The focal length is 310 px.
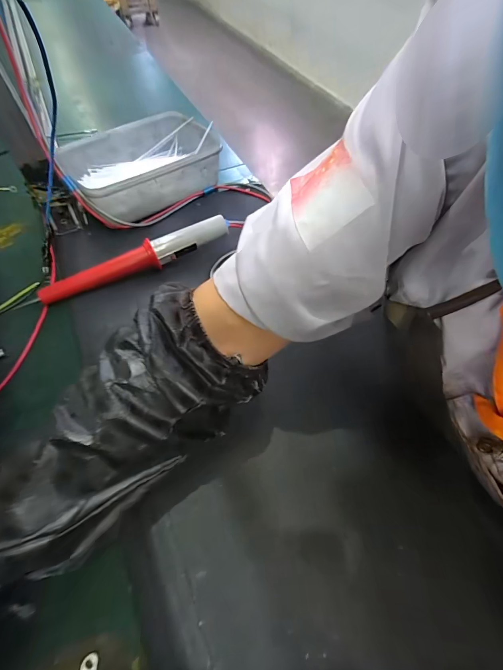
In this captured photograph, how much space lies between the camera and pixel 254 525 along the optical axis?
27.3 centimetres

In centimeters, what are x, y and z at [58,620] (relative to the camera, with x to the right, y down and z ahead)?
(-14.6, 21.6, 23.8)

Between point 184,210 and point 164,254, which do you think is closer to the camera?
point 164,254

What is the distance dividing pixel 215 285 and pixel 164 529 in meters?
0.214

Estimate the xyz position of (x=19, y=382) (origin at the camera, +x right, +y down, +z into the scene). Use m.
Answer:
(-0.250, 0.052, 0.338)

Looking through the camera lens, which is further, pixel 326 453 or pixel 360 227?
pixel 326 453

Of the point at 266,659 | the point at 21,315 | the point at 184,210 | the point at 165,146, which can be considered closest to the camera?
the point at 266,659

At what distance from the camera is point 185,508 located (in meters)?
0.278

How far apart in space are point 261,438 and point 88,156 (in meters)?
0.508

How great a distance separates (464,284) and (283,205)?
0.379ft

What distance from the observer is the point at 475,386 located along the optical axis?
22.4 centimetres

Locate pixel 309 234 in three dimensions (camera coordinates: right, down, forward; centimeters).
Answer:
(3.1, -5.4, 16.7)

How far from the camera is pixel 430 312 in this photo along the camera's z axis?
21.5 cm

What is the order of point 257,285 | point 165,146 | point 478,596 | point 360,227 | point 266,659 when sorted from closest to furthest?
point 360,227 → point 257,285 → point 266,659 → point 478,596 → point 165,146

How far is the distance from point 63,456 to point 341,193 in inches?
8.91

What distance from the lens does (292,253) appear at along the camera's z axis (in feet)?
0.566

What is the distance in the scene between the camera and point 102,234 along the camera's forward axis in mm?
472

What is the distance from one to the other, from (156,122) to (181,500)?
57.8 centimetres

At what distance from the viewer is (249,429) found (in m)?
0.312

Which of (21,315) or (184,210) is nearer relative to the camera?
(21,315)

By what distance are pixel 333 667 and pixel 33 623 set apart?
223 millimetres

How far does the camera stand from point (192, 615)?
239 millimetres

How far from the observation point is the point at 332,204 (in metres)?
0.161
